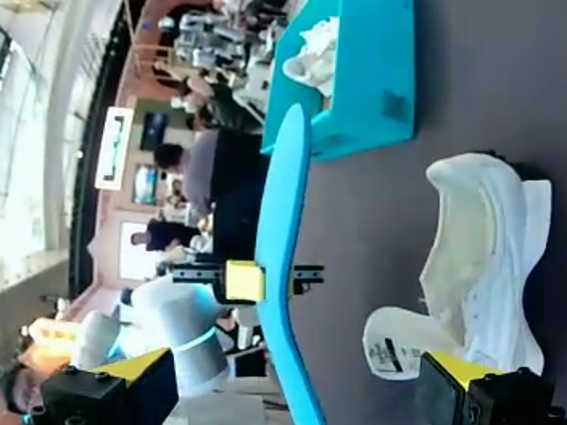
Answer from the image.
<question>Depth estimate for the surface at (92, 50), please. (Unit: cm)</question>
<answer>571.9 centimeters</answer>
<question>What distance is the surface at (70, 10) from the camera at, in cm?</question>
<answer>459.5 centimeters</answer>
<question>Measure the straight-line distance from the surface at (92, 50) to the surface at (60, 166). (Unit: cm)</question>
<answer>251.6 centimeters</answer>
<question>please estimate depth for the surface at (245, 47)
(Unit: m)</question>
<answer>4.579 meters</answer>
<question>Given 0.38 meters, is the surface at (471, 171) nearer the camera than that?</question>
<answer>yes</answer>
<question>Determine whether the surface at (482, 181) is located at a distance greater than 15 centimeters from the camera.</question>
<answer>yes</answer>
